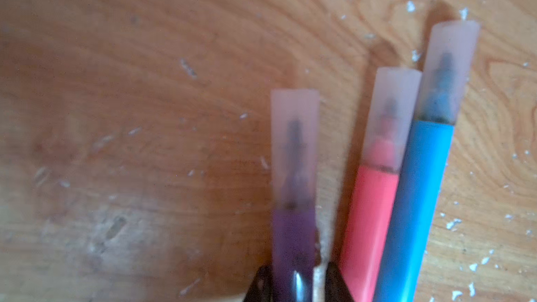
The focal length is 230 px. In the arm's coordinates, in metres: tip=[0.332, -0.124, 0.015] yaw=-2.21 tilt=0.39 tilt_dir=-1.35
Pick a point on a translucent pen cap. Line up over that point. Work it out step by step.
Translucent pen cap: at (454, 36)
Spot straight below the gripper: (290, 278)
Error right in the picture ≈ 0.064 m
Error up in the picture ≈ 0.088 m
Picture right, in the arm's axes = (cos(yaw), sin(yaw)) = (cos(-2.21), sin(-2.21)) = (-0.597, -0.803)
Picture up, in the arm's axes = (-sin(yaw), cos(yaw)) = (0.803, -0.597)
Move = error right × picture right + error up × picture up = 0.064 × (-0.597, -0.803) + 0.088 × (0.803, -0.597) = (0.032, -0.104) m
Target = tip + move = (0.332, -0.124) + (0.032, -0.104) = (0.364, -0.228) m
Length of the move = √(0.032² + (-0.104)²) = 0.109 m
Lined up to begin with (within 0.02 m)? 0.109 ≥ 0.02, so no
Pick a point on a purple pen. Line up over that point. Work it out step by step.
Purple pen: at (292, 234)
Spot straight below the gripper: (290, 278)
Error right in the picture ≈ -0.001 m
Error up in the picture ≈ 0.021 m
Picture right, in the arm's axes = (cos(yaw), sin(yaw)) = (cos(-2.21), sin(-2.21)) = (-0.597, -0.803)
Picture up, in the arm's axes = (-sin(yaw), cos(yaw)) = (0.803, -0.597)
Move = error right × picture right + error up × picture up = -0.001 × (-0.597, -0.803) + 0.021 × (0.803, -0.597) = (0.017, -0.012) m
Target = tip + move = (0.332, -0.124) + (0.017, -0.012) = (0.349, -0.136) m
Length of the move = √(0.017² + (-0.012)²) = 0.021 m
Lined up to begin with (within 0.02 m)? 0.021 ≥ 0.02, so no
